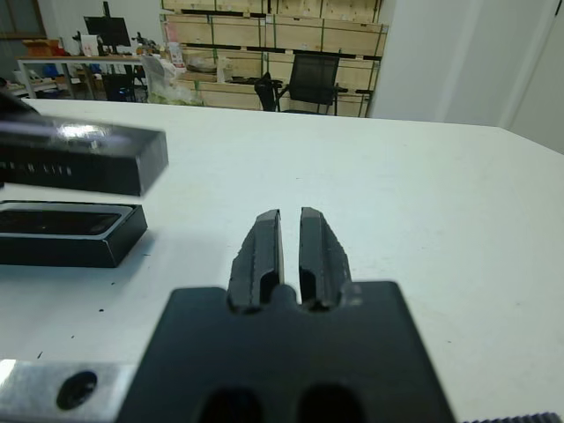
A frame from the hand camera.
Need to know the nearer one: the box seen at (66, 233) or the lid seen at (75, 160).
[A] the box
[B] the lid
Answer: [B] the lid
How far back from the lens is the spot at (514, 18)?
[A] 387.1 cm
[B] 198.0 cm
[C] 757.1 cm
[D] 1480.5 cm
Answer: [B] 198.0 cm
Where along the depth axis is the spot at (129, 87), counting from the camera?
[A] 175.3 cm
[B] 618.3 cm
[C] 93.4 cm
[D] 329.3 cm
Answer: [D] 329.3 cm
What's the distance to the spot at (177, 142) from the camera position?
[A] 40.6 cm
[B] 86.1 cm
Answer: [A] 40.6 cm
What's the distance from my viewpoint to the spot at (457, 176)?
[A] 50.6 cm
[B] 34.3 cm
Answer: [B] 34.3 cm
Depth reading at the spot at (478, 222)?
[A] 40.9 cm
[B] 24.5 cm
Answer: [B] 24.5 cm
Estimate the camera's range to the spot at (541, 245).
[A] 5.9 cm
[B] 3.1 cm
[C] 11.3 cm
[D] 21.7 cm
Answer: [D] 21.7 cm
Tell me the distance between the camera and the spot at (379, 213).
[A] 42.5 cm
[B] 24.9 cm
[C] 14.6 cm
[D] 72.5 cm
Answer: [B] 24.9 cm
